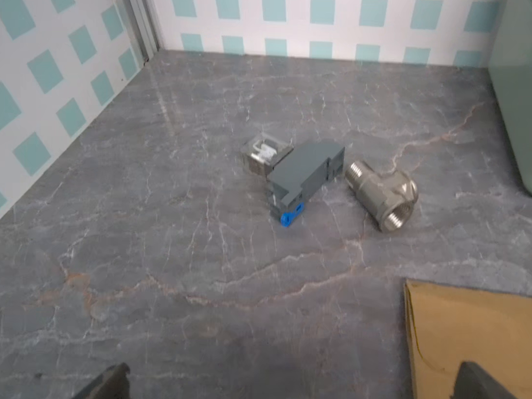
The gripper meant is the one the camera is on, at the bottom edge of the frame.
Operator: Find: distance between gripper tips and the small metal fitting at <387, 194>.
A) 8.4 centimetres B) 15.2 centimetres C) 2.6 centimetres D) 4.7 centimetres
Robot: B
